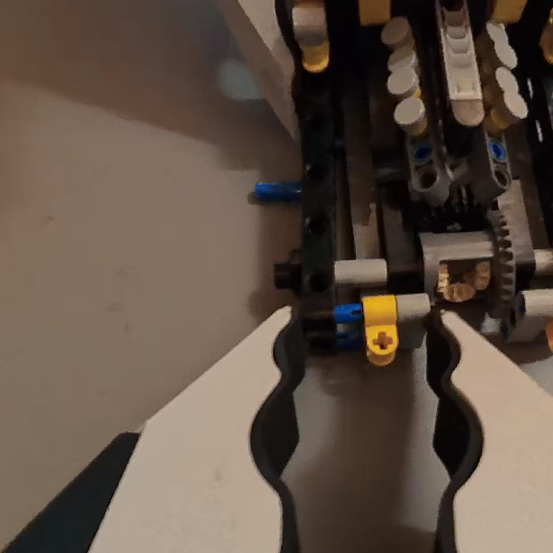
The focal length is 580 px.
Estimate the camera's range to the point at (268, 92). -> The depth of the point at (268, 92) is 18.2 centimeters.
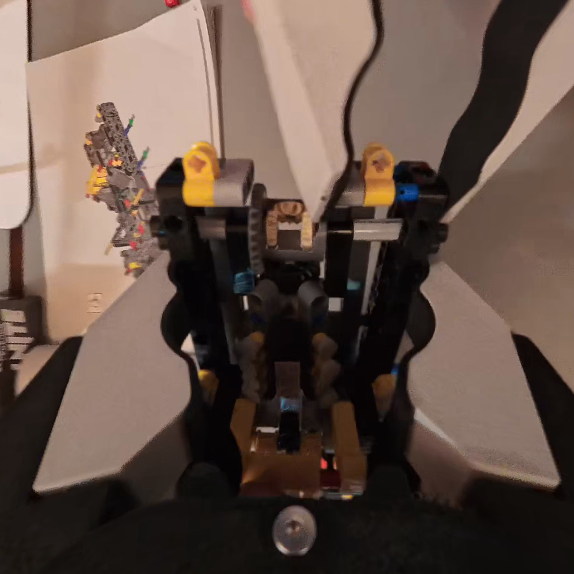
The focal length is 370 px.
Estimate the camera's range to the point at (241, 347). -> The depth of the point at (241, 347) is 12.4 centimeters.
